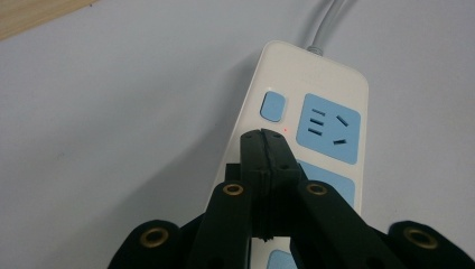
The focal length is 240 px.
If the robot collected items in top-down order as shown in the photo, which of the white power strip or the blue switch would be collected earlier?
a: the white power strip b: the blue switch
a
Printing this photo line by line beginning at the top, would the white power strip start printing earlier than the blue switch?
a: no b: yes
b
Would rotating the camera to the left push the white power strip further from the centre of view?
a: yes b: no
a
